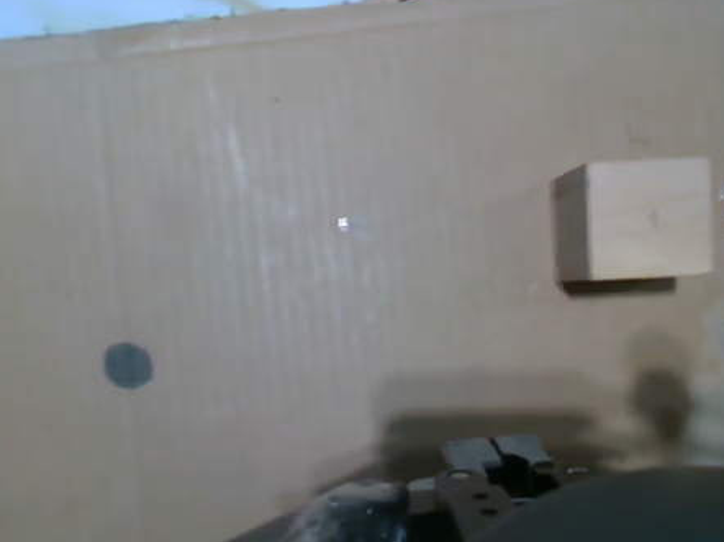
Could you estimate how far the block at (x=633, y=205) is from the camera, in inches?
Roughly 11.9 inches.
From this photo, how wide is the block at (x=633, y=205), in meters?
Roughly 0.062 meters.
